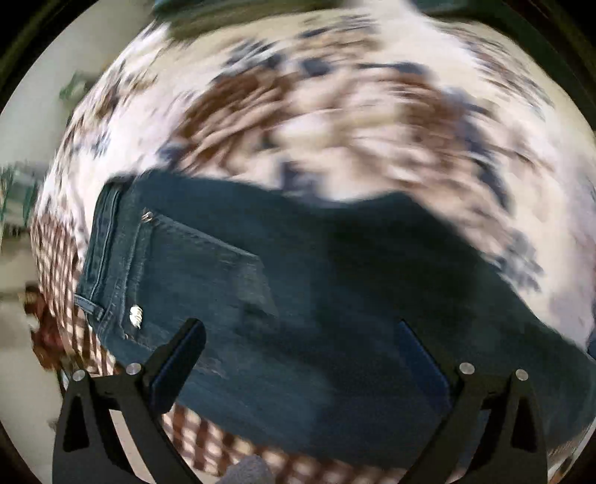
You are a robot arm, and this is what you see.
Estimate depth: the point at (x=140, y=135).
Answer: 30.7cm
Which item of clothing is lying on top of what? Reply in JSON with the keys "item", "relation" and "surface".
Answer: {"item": "dark blue jeans", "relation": "on", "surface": "floral and checked fabric"}
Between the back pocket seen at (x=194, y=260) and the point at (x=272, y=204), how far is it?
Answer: 9.6cm
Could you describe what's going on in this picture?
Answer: A pair of dark blue jeans lies on fabric printed with brown and blue-grey flowers, with a brown and white checked pattern showing along the lower edge. Two black gripper fingers reach in from the bottom of the view, close to the denim. The edges of the photo are dark and curved, as with a wide-angle lens.
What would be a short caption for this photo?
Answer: Gripper reaching for clothing on patterned fabric
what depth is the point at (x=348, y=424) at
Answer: 16.0cm
